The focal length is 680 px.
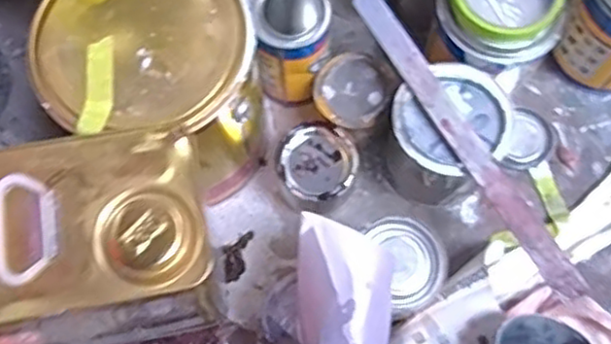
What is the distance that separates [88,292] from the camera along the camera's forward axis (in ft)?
1.275

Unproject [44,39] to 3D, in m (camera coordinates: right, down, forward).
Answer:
(-0.191, -0.097, 0.488)

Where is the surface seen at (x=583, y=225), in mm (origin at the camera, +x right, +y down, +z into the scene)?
(262, 50, 648)

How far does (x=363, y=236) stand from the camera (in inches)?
20.28

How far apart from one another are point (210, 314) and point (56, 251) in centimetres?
26.0

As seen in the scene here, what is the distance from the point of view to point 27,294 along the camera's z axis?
0.387m

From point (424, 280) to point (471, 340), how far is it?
0.285ft

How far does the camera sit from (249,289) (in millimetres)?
648

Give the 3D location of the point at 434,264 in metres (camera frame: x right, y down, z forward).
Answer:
(0.097, 0.069, 0.516)

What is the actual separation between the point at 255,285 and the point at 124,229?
0.871 feet

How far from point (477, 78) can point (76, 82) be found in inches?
12.99

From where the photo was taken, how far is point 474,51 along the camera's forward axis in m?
0.577

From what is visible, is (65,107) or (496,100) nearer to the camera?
(65,107)

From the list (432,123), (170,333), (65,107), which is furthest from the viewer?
(170,333)

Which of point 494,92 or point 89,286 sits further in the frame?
point 494,92

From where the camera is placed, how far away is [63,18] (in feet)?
1.619

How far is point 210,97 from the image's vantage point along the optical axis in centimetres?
47.6

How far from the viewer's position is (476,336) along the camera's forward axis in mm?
562

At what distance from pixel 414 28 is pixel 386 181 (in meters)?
0.168

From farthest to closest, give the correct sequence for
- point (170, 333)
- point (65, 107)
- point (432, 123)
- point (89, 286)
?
point (170, 333)
point (432, 123)
point (65, 107)
point (89, 286)

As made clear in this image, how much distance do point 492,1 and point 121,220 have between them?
14.22 inches

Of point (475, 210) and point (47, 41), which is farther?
point (475, 210)

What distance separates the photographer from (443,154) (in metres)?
0.560
